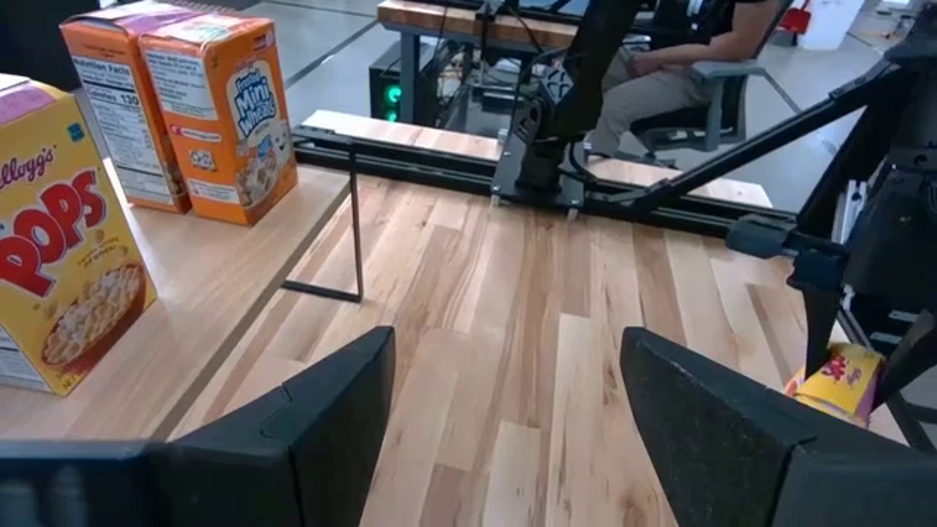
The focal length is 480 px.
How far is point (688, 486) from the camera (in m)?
0.080
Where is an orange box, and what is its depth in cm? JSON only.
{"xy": [213, 60], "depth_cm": 26.5}
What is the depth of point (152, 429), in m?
0.216
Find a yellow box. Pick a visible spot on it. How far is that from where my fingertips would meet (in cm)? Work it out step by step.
Where the fingertips would meet: pixel (515, 350), depth: about 11.0 cm
Yellow box: pixel (76, 286), depth: about 21.8 cm
Forward = object depth - fingertip depth = 21.8 - 11.0 = 10.8 cm
Right of the fingertips: about -19.3 cm
Down from the fingertips: about -1.0 cm
Distance = sqrt(forward^2 + right^2 + down^2) = sqrt(10.8^2 + (-19.3)^2 + (-1.0)^2) = 22.1 cm
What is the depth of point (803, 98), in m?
3.536
